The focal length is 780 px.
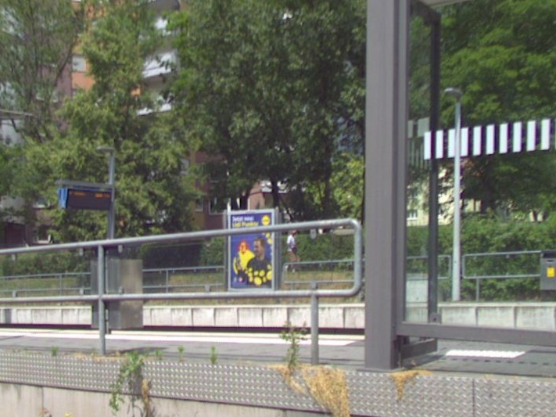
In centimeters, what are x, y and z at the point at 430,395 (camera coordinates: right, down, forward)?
(83, 101, 445)

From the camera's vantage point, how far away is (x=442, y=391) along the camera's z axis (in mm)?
4472

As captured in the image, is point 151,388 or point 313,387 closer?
point 313,387

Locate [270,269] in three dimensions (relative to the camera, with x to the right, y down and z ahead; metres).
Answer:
(-0.18, 1.37, 18.17)

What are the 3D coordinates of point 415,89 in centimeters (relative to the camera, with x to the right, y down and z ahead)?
(78, -66, 485)

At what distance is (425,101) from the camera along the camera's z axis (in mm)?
5072

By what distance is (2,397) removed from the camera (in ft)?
21.2

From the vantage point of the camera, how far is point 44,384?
614 centimetres

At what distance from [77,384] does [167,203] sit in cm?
2644

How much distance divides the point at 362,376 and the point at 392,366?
198 millimetres

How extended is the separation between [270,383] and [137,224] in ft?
84.9

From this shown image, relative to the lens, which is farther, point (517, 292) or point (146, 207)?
point (146, 207)

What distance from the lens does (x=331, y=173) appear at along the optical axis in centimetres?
3413

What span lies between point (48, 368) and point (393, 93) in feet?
11.4

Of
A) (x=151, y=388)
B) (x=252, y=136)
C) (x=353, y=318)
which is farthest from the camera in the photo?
(x=252, y=136)

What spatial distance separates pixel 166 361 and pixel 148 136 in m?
28.3

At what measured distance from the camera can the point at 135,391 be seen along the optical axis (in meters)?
5.62

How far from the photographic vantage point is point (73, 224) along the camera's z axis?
104 feet

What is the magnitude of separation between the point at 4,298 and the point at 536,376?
450 centimetres

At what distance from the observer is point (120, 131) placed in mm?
31977

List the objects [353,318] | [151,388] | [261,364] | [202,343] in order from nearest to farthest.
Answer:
[261,364] → [151,388] → [202,343] → [353,318]

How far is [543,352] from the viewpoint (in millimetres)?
5332

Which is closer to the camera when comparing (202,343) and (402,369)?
(402,369)
